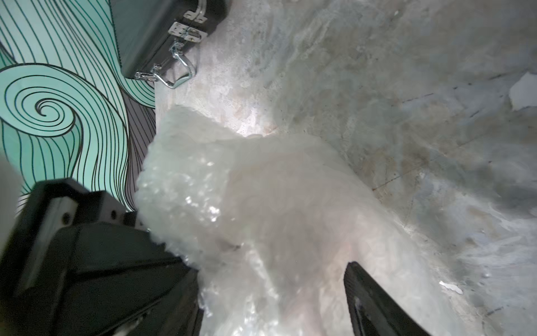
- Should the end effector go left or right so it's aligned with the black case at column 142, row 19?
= left
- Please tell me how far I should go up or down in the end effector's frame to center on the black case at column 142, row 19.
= 14.0 cm up
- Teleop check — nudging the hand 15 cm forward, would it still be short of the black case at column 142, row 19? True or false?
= True
